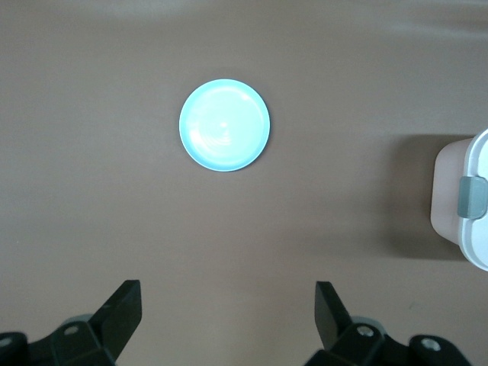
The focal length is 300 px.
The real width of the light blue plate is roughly 18.6 centimetres.
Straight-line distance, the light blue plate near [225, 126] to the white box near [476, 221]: 46.6 centimetres.
